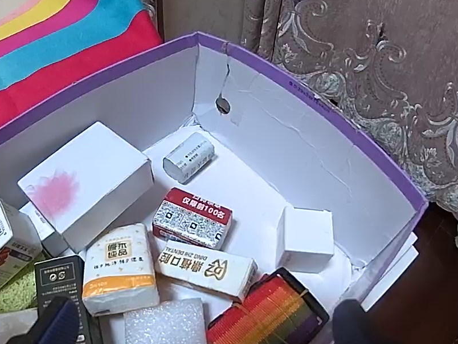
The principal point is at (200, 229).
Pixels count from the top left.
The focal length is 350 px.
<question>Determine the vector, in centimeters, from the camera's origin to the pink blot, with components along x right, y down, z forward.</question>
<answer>(-11.2, -0.6, 24.6)</answer>
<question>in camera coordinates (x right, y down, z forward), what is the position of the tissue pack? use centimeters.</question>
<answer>(-6.0, 4.6, 24.3)</answer>
